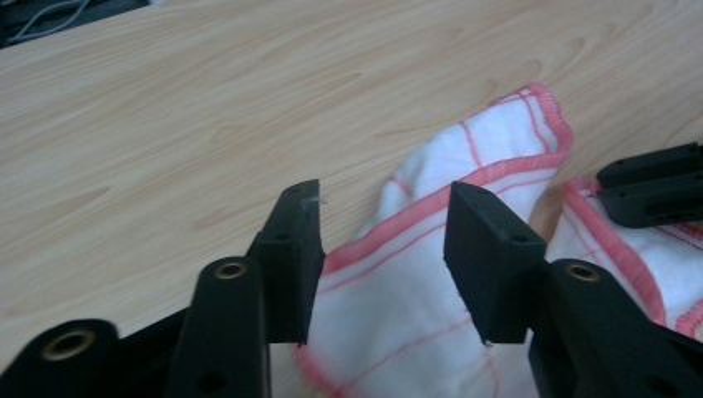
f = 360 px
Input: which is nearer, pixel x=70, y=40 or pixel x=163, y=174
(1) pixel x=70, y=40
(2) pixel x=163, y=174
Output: (2) pixel x=163, y=174
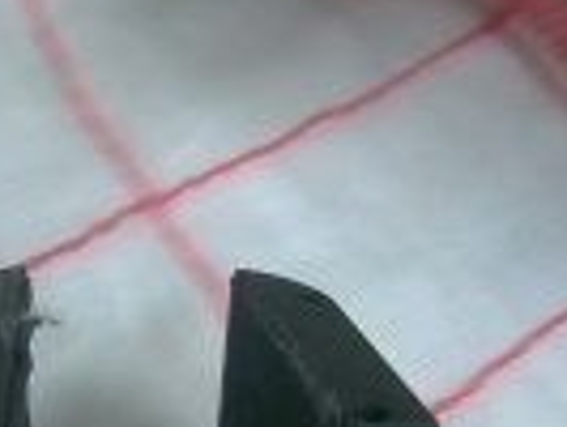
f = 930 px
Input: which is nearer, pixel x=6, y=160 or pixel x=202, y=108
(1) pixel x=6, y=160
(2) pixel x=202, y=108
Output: (1) pixel x=6, y=160
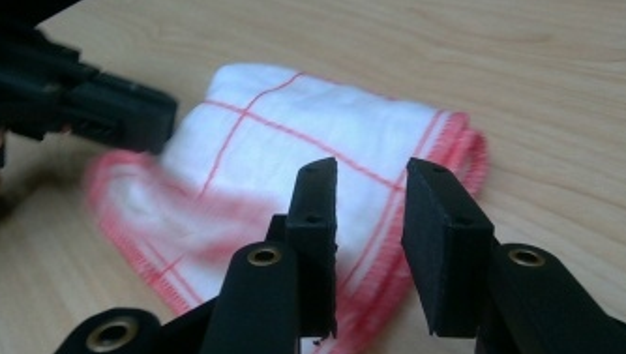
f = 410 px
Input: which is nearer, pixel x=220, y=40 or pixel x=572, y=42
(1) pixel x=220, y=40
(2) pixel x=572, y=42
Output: (2) pixel x=572, y=42
